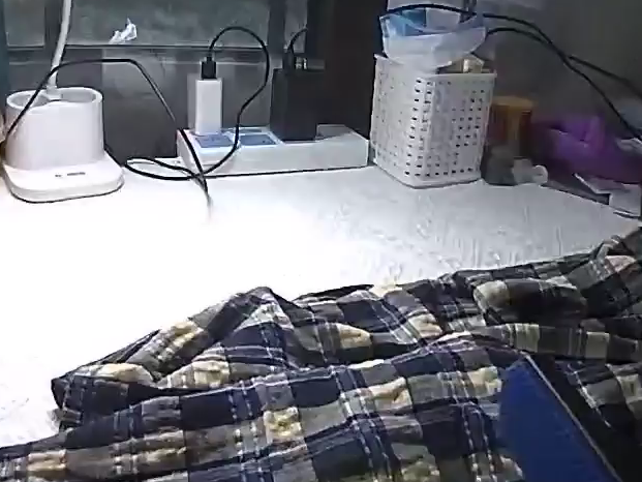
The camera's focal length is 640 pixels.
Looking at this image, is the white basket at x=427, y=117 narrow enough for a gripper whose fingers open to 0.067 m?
Nope.

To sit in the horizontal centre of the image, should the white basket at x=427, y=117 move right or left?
Left.

